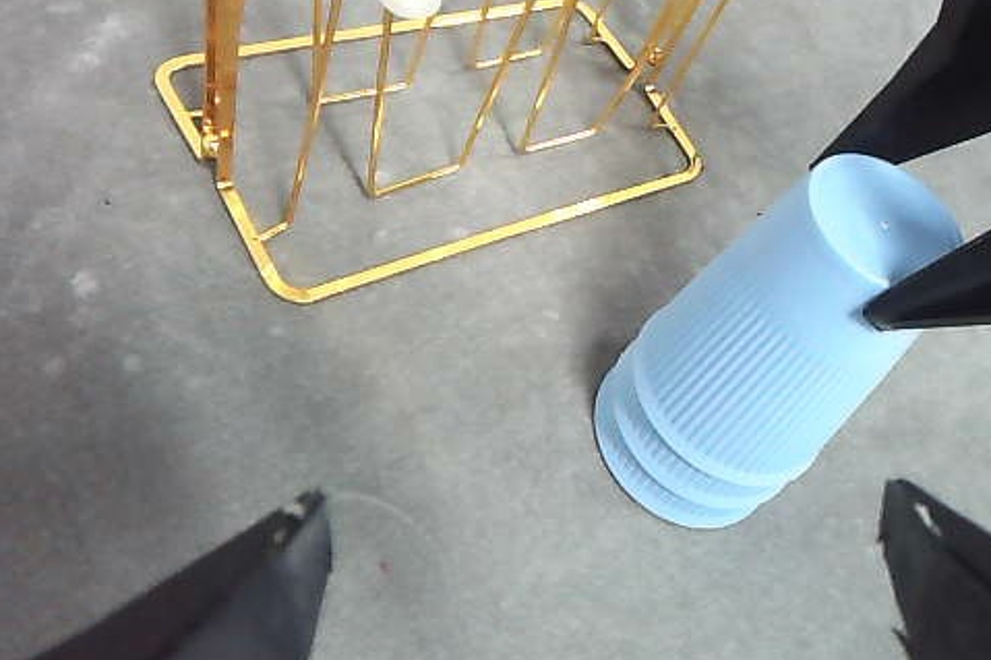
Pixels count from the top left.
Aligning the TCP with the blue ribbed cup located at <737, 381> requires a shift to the right.
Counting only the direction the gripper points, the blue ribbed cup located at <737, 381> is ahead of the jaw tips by 0.173 m.
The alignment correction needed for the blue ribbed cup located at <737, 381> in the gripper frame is 0.042 m to the right and 0.065 m down.
